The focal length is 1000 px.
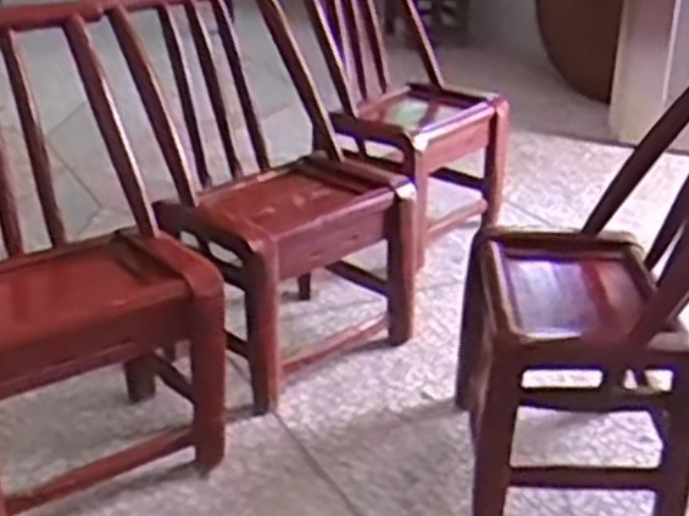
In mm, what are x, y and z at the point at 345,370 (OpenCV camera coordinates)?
(3, 206, 1848)

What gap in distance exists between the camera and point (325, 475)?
61.38 inches

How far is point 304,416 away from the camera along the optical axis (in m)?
1.703

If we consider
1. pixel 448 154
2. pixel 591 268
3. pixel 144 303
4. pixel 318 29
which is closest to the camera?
pixel 144 303

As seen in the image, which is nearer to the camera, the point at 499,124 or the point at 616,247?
the point at 616,247

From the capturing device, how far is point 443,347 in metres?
1.954

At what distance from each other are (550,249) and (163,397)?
70.7 cm

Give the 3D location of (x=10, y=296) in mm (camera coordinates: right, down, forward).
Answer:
(-513, 59, 1551)

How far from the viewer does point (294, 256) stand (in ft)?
5.442

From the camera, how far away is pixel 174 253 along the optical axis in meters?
1.535

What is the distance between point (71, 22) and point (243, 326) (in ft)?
1.865

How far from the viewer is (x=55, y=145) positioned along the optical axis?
111.04 inches

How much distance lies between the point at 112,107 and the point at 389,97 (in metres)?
1.144

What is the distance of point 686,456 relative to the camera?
1.369 metres

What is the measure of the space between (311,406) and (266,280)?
242mm

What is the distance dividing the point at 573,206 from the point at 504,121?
1.136 ft

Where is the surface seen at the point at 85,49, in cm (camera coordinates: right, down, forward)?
(-41.5, -33.5, 161.2)

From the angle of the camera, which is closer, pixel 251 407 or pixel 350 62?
pixel 251 407

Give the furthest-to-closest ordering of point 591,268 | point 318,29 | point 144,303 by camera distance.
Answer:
point 318,29
point 591,268
point 144,303

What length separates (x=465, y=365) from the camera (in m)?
1.737

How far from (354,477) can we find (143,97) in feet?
2.430

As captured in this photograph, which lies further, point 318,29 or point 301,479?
point 318,29

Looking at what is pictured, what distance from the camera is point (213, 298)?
1.469 metres
